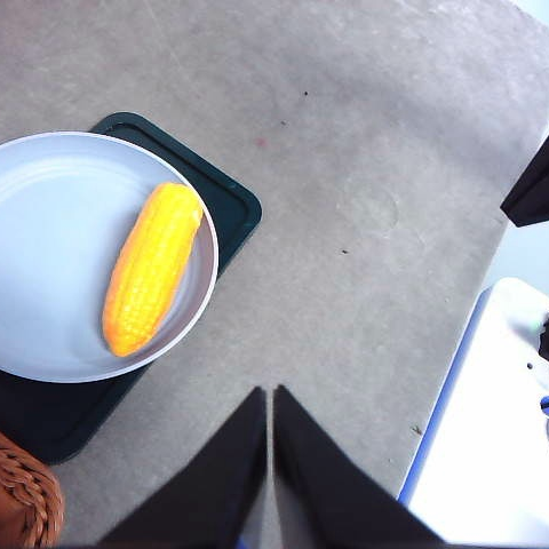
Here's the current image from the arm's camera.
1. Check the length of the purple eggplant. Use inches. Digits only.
not in the image
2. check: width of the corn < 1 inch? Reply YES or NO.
NO
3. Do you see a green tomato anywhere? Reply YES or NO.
NO
